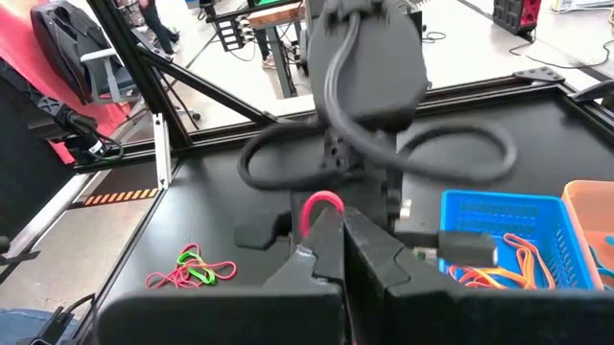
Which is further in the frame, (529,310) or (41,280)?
(41,280)

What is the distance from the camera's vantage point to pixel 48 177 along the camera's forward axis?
95.41 inches

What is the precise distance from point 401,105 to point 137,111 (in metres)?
3.72

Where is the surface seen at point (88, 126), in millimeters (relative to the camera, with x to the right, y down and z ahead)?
(-473, -99, 675)

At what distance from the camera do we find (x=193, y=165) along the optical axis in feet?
2.14

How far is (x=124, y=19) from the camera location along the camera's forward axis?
52.4 centimetres

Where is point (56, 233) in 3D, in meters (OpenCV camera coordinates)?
(-1.680, 0.411, 2.080)

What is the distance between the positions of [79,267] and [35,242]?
0.56 metres

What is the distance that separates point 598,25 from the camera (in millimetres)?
2528

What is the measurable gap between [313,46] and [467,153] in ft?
1.32

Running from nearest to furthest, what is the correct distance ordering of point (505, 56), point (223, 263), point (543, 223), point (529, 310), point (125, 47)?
point (529, 310) → point (543, 223) → point (223, 263) → point (125, 47) → point (505, 56)

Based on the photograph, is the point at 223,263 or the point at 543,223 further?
the point at 223,263

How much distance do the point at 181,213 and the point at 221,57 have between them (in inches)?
140.19

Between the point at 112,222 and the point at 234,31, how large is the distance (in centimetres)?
192.0

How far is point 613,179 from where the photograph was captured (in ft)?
1.27

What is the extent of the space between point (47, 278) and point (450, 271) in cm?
219.5

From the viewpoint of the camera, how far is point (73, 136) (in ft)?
2.23

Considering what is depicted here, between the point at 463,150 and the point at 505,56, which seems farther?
the point at 505,56

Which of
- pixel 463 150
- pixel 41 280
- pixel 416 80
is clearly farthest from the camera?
pixel 41 280

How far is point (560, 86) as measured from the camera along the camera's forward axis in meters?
0.55

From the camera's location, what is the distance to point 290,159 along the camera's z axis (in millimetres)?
586

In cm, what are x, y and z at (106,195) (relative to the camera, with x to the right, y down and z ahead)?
(-149.2, 17.8, 232.7)

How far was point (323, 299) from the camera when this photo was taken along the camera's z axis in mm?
36
